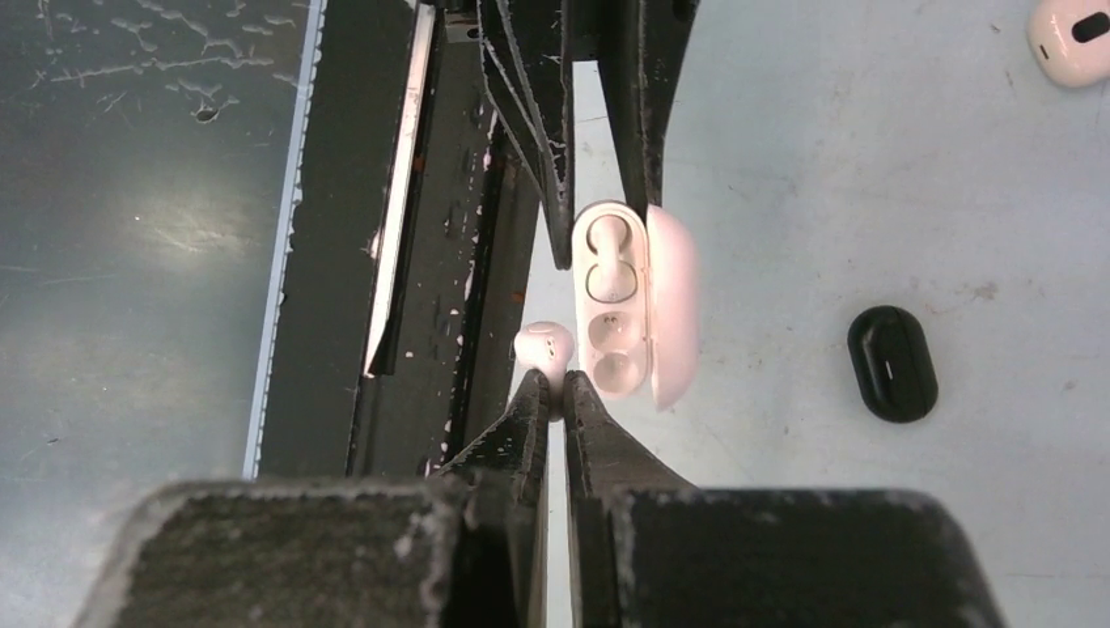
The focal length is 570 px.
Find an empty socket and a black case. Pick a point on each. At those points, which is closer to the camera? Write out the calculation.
Empty socket: pixel (615, 347), depth ≈ 18.2 cm
Black case: pixel (892, 363), depth ≈ 30.7 cm
Depths: 18.2 < 30.7
Closer: empty socket
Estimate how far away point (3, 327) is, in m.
0.370
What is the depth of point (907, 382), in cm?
30.6
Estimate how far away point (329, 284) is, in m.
0.351
